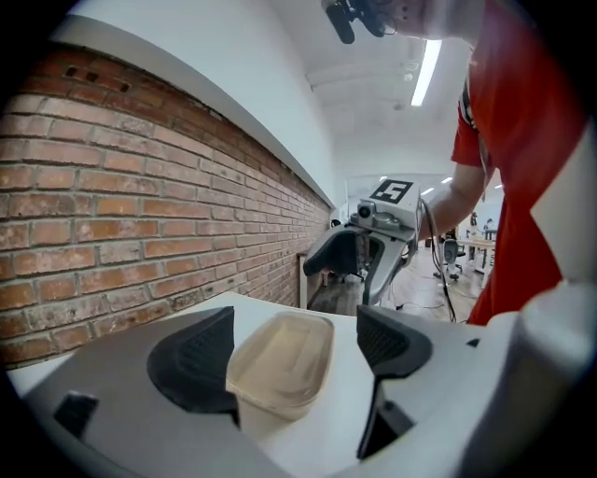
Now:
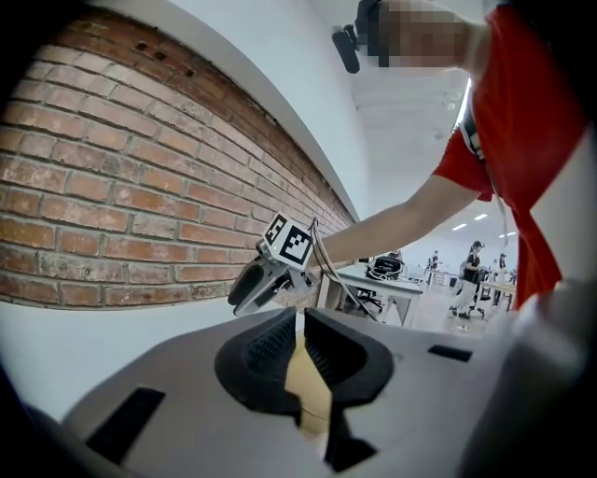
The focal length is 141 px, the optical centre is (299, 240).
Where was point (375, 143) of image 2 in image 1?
[335, 120]
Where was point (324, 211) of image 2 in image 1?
[289, 196]
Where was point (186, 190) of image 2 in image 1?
[141, 209]
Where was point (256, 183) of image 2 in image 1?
[210, 183]
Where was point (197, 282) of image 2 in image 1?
[173, 294]
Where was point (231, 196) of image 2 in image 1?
[187, 203]
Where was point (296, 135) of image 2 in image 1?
[245, 126]
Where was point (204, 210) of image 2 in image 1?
[163, 223]
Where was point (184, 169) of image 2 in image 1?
[134, 188]
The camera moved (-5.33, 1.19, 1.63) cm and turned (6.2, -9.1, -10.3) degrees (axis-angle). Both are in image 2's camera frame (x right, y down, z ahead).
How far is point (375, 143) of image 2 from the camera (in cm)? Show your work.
Same point in image 1: (335, 120)
Lens distortion: too large to triangulate
Estimated depth ≈ 236.6 cm
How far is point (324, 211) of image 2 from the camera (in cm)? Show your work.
Same point in image 1: (289, 196)
Lens distortion: small
Without the rotation = (289, 196) rotated by (-6.2, 9.1, 10.3) degrees = (318, 213)
Shift in x = 318 − 324 = -6 px, too small to triangulate
Estimated depth ≈ 114.7 cm
